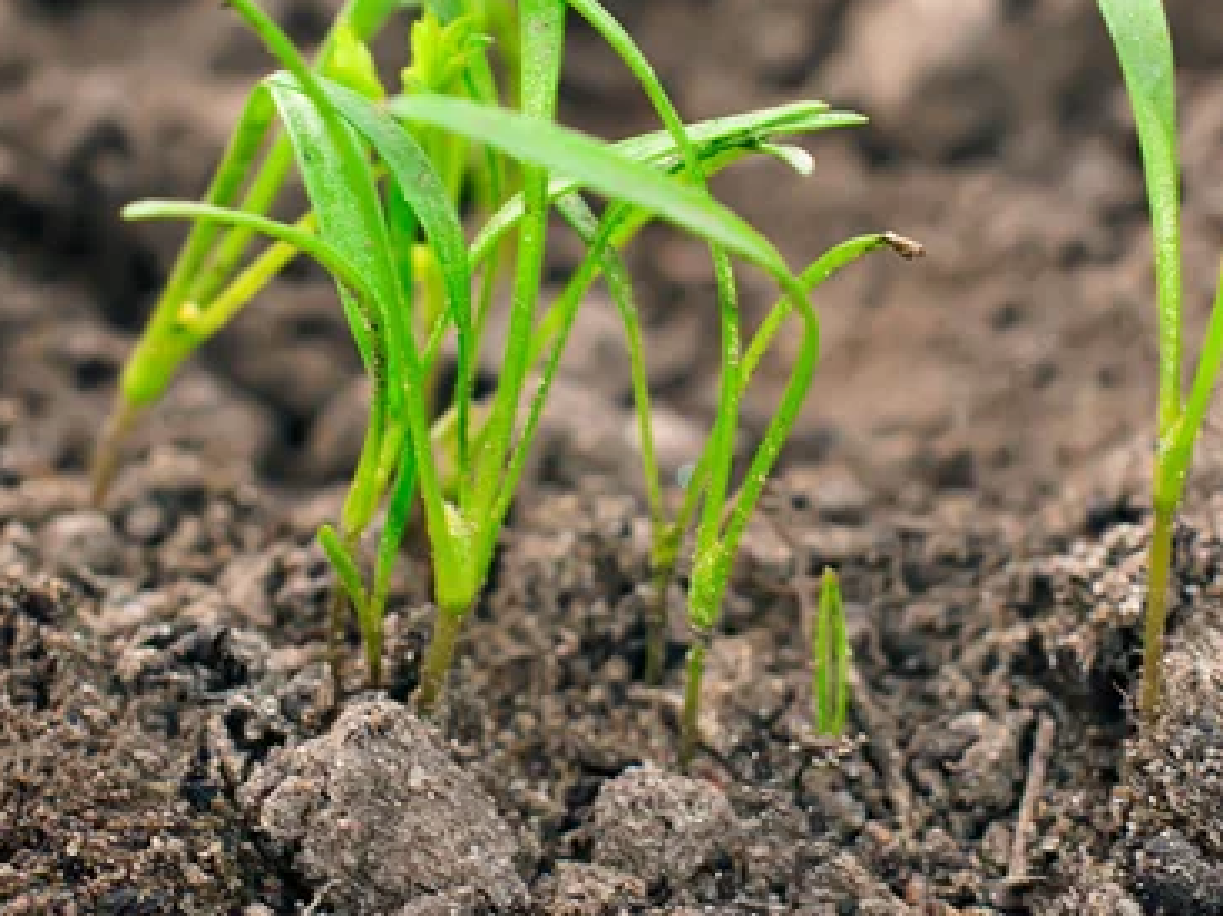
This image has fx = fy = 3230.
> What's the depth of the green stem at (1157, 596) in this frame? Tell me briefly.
About 16.5 cm.
